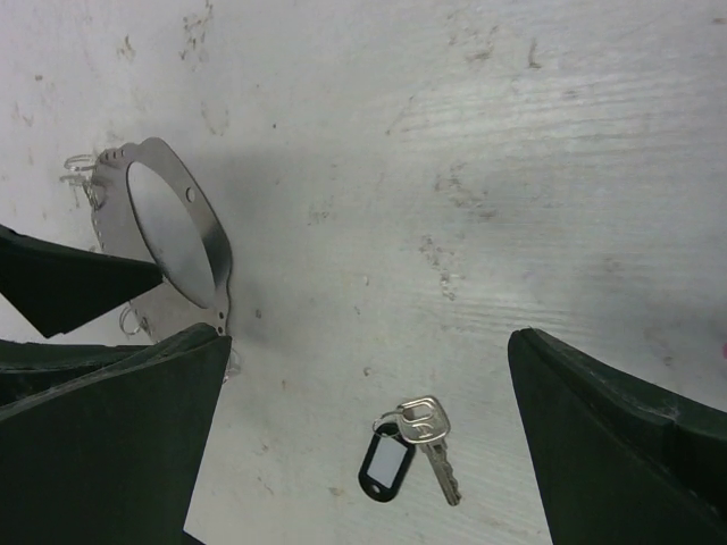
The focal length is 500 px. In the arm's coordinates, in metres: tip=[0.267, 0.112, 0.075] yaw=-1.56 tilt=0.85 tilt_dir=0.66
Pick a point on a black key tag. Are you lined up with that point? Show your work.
Black key tag: pixel (391, 453)
Spot straight below the gripper: (465, 283)
Offset right in the image ≈ -0.035 m
Offset up in the image ≈ -0.092 m
Image right, in the arm's axes = (cos(yaw), sin(yaw)) = (cos(-1.56), sin(-1.56)) = (0.011, -1.000)
Image up, in the arm's axes = (-sin(yaw), cos(yaw)) = (1.000, 0.011)
Move = offset right × image right + offset up × image up = -0.035 × (0.011, -1.000) + (-0.092) × (1.000, 0.011) = (-0.092, 0.034) m
New position = tip + move = (0.267, 0.112) + (-0.092, 0.034) = (0.175, 0.146) m
Length of the move = √((-0.092)² + 0.034²) = 0.098 m
Lined up (within 0.02 m)? 0.098 ≥ 0.02, so no
